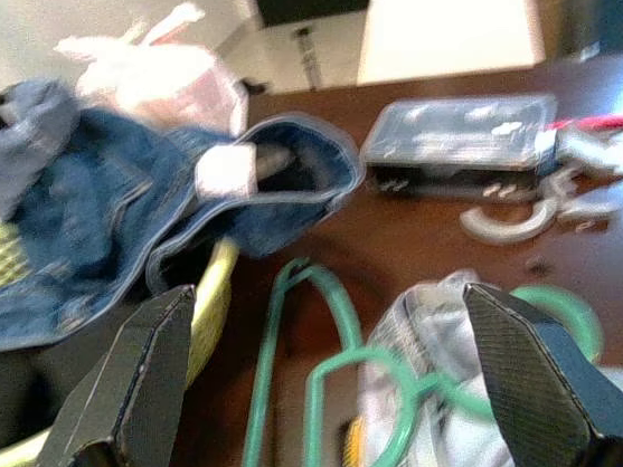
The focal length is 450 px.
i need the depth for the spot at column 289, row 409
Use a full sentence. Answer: In this image, the depth of the spot at column 289, row 409 is roughly 0.298 m.
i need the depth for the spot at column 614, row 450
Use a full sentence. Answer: In this image, the depth of the spot at column 614, row 450 is roughly 0.064 m.
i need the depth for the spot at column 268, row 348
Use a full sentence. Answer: In this image, the depth of the spot at column 268, row 348 is roughly 0.337 m.
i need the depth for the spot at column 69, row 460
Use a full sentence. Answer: In this image, the depth of the spot at column 69, row 460 is roughly 0.061 m.
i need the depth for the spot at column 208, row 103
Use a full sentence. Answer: In this image, the depth of the spot at column 208, row 103 is roughly 0.525 m.
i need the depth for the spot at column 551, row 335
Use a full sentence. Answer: In this image, the depth of the spot at column 551, row 335 is roughly 0.083 m.
